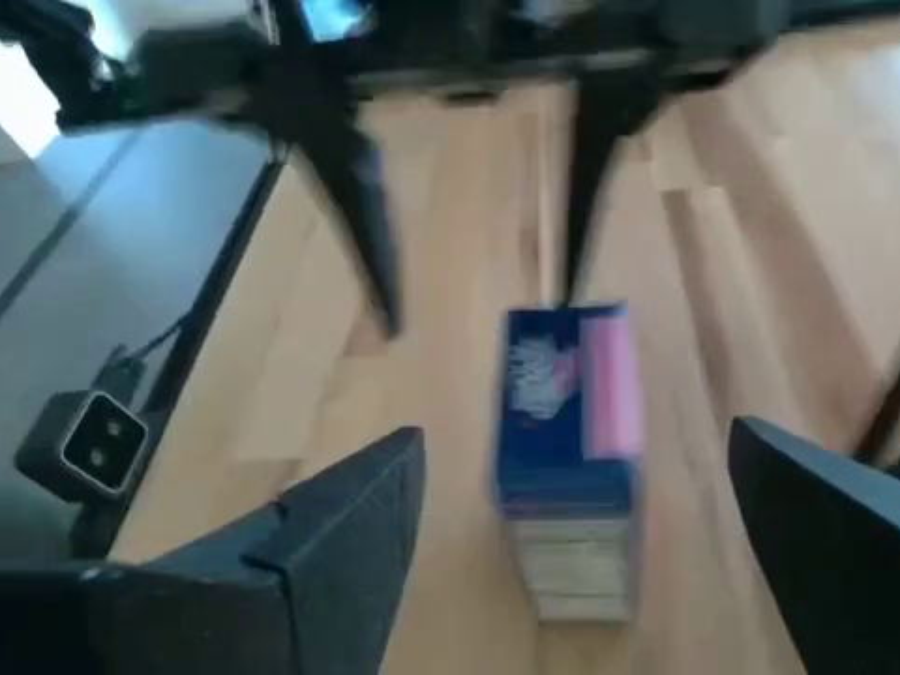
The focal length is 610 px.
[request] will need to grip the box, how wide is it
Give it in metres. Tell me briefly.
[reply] The box: about 0.040 m.
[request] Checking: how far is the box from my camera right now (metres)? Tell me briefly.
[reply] It's about 0.176 m away.
